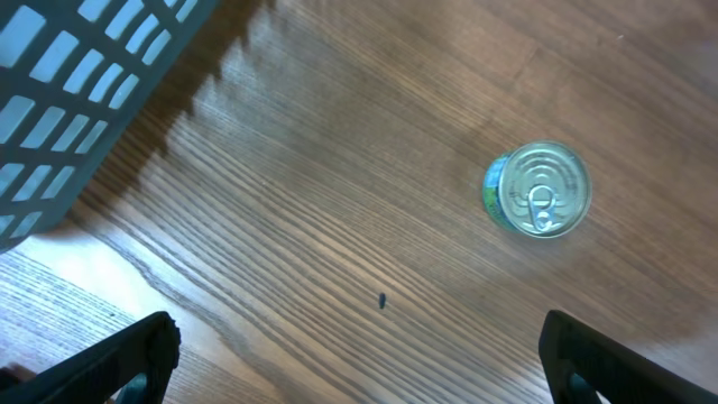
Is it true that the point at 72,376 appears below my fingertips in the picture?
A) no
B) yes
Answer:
B)
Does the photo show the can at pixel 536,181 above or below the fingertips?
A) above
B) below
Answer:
A)
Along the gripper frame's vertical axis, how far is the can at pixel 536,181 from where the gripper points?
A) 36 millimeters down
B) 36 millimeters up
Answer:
A)
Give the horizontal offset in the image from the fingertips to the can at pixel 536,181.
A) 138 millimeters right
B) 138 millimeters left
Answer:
A)
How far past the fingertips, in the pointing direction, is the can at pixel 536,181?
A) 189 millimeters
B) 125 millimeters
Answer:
A)
